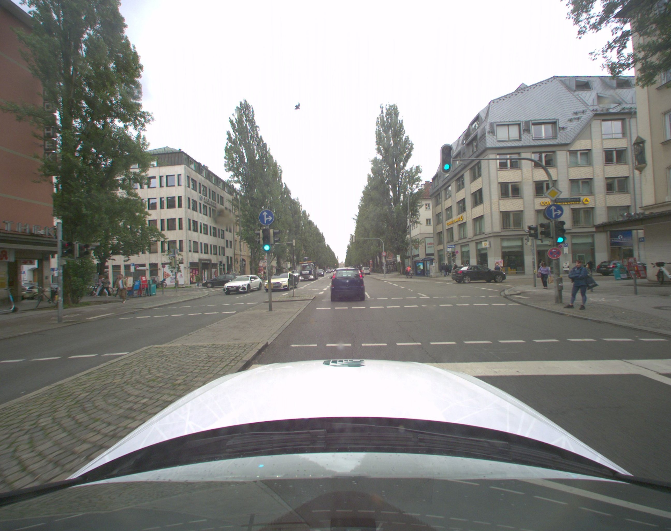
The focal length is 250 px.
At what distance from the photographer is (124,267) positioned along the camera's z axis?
3877 cm

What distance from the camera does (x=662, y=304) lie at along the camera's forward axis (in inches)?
326

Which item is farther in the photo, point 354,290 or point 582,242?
point 582,242

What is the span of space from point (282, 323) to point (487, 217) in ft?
100

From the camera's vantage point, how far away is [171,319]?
9.41m

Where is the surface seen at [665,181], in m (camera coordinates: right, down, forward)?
(17.42, -4.34, 13.43)

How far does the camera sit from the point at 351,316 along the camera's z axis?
8218 mm

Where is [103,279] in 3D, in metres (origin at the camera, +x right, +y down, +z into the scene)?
(-18.73, 1.20, 19.89)

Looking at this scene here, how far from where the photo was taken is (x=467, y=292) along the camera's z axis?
48.9 feet

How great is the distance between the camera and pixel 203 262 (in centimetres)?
4190

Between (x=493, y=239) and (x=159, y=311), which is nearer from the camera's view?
(x=159, y=311)

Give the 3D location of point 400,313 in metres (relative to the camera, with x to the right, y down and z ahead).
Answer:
(2.10, 1.69, 8.67)

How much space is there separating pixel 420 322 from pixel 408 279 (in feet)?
83.1

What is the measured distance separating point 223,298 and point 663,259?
25592mm

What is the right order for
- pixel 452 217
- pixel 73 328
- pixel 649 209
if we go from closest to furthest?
pixel 73 328, pixel 649 209, pixel 452 217

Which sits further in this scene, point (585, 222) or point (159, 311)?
point (585, 222)

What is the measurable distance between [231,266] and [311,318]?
49.9 m

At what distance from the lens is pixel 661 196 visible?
1363 cm

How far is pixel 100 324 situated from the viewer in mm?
9167

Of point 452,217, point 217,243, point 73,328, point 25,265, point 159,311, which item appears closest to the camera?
point 73,328

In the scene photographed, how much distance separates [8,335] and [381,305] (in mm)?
12427

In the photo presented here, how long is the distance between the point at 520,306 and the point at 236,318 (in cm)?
1065

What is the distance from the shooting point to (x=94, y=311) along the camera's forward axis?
12.5 metres
